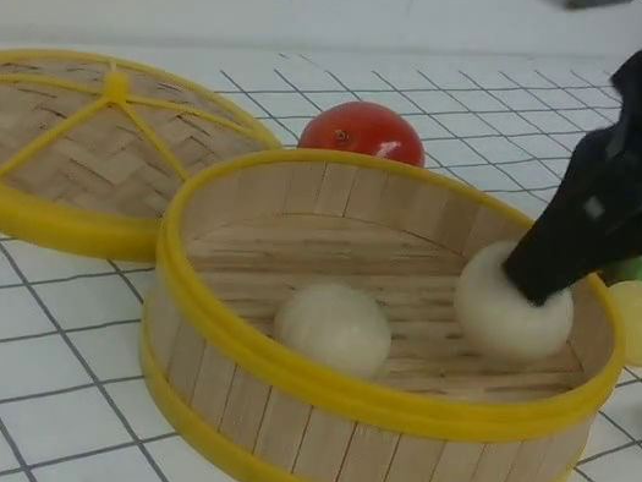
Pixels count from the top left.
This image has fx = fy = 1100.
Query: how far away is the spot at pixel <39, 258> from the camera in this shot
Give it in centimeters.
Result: approx. 55.2 centimeters
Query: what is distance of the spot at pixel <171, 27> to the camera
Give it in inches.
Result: approx. 33.2 inches
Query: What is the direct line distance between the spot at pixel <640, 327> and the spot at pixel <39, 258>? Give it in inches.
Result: approx. 12.8 inches
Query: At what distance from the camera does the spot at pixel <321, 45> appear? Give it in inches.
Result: approx. 36.6 inches
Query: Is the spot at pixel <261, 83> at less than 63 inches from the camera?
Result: yes
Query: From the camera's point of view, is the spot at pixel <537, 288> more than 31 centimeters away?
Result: yes
